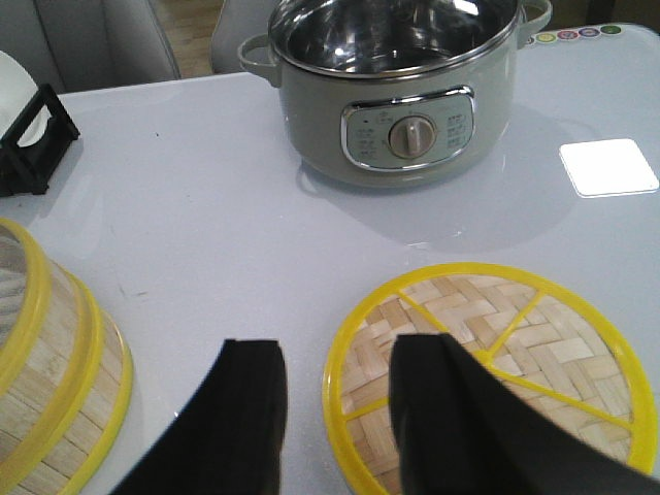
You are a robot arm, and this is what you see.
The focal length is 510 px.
In this photo, of the surface at x=22, y=393 and the surface at x=543, y=311, the more distant one is the surface at x=543, y=311.
Measured point to point, the surface at x=543, y=311 and the surface at x=327, y=99 are 25.0 centimetres apart.
The distance separating the surface at x=79, y=334 and the surface at x=568, y=372 is roughly 33.7 centimetres.
The 3D distance between the surface at x=22, y=393 and the surface at x=490, y=35 comes to 47.0 centimetres.
The camera depth at the surface at x=79, y=334 is 35.9 centimetres.
In this image, the depth of the surface at x=490, y=35 is roughly 47.8 centimetres.
Looking at the surface at x=185, y=273 and the surface at x=568, y=372, the one further back is the surface at x=185, y=273.
The distance between the lens and the surface at x=327, y=99 is 45.0 centimetres.
